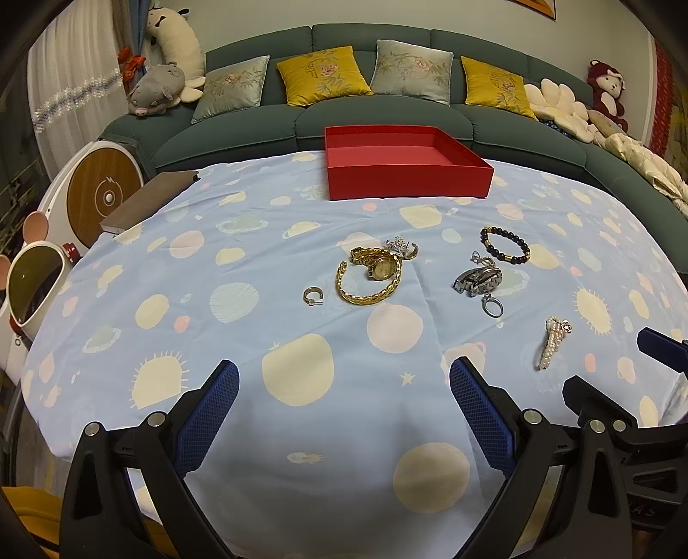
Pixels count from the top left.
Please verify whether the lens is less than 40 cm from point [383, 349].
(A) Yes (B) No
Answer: (A) Yes
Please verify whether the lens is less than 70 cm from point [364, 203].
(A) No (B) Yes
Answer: (B) Yes
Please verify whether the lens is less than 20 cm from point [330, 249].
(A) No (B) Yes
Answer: (A) No
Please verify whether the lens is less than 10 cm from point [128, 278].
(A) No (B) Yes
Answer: (A) No
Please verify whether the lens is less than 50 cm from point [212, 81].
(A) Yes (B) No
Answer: (B) No
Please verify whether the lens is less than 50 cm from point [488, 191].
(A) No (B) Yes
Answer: (B) Yes
